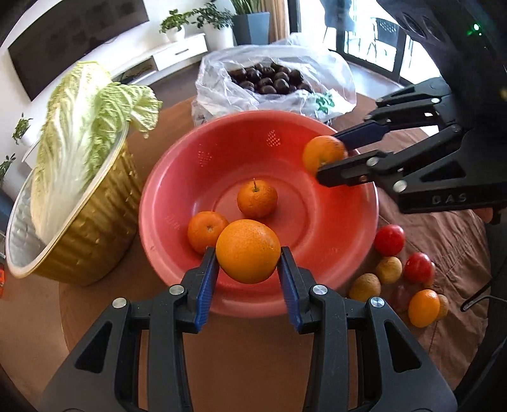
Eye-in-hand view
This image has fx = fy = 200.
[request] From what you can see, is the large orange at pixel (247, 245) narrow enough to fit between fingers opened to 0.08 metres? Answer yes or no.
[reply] yes
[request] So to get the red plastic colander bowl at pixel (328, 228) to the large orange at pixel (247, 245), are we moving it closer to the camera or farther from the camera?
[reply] closer
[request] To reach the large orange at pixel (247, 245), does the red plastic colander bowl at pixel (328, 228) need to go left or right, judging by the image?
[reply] left
